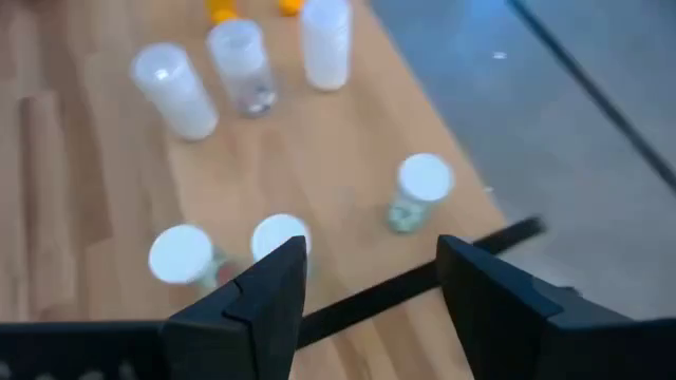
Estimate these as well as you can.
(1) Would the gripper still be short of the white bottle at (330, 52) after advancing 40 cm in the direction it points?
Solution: No.
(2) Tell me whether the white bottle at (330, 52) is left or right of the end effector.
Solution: Left, judging by the image.
